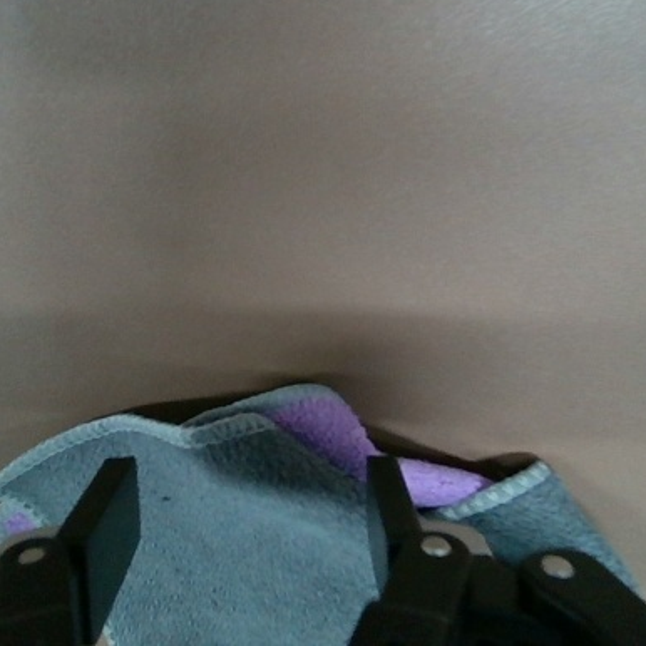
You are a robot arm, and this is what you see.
**Question:** Robot: what's my move to the towel at (251, 554) in my own frame, on all axes?
**Answer:** I'd say 0.1in to the left, 1.3in down and 0.9in forward.

